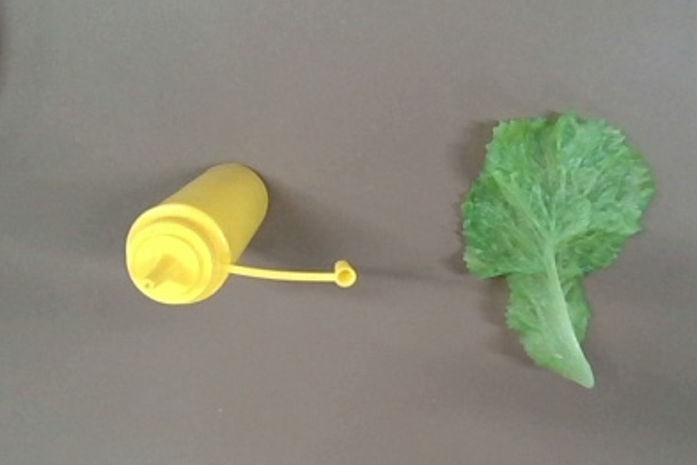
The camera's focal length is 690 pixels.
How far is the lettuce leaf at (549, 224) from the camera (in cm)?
43.6
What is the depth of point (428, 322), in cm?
47.2
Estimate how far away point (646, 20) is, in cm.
40.7
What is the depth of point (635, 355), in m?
0.477
